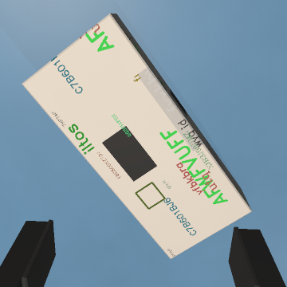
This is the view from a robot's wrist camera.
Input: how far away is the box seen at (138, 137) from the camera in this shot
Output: 18.1 centimetres.
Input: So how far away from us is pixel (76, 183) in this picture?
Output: 22.4 centimetres.
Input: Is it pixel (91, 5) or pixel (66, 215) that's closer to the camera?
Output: Pixel (91, 5).
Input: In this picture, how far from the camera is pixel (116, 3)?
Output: 18.7 centimetres.
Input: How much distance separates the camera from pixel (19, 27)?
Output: 19.3 centimetres.
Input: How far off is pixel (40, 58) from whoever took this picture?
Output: 19.8 centimetres.
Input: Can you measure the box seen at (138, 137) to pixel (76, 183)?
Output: 6.5 centimetres.
